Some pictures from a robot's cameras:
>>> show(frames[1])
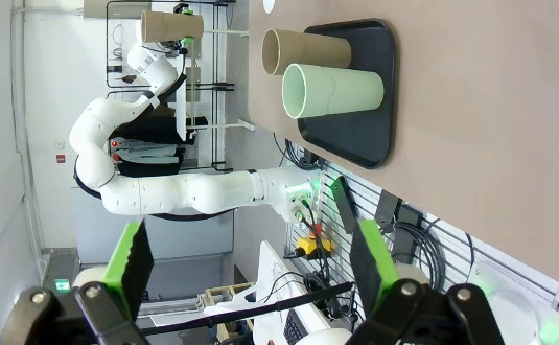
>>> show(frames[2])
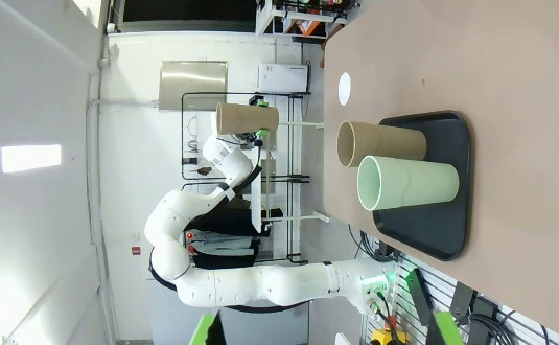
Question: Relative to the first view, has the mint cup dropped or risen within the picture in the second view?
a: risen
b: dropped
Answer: b

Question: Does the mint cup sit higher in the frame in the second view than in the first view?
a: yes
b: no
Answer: b

